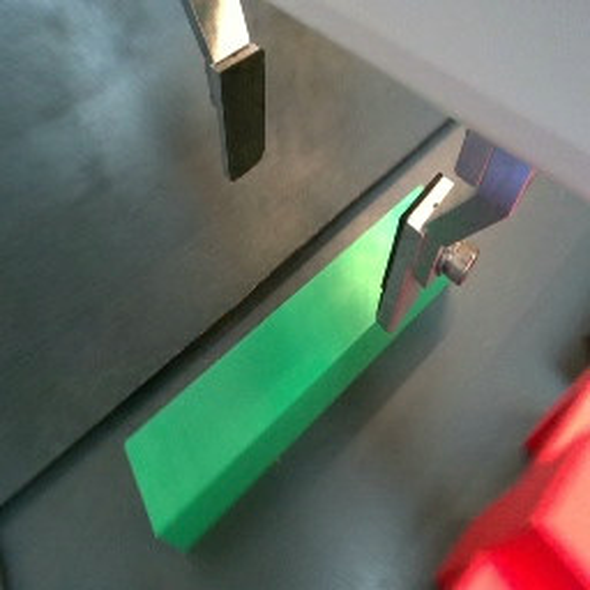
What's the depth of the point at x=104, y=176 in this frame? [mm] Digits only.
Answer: 201
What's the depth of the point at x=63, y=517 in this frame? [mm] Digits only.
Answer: 189
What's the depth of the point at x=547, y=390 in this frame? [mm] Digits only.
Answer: 201
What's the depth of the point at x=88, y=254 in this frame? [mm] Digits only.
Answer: 198
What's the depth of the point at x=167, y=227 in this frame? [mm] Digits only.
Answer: 214
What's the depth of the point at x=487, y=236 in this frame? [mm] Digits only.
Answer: 254
